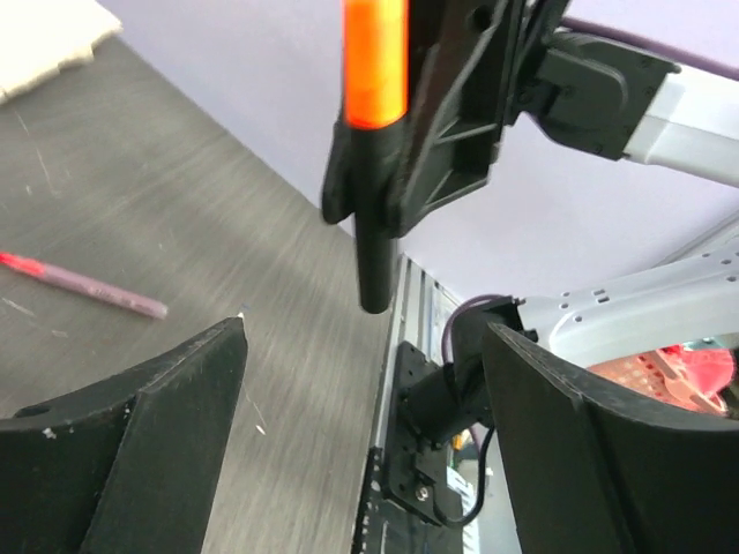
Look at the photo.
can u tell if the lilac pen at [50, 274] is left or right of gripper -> left
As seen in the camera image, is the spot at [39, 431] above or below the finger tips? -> below
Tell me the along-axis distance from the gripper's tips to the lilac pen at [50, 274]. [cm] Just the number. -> 10.1
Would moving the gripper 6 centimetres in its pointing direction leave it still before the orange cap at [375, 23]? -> no
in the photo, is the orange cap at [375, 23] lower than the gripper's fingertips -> no
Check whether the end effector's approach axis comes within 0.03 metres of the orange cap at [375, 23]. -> no
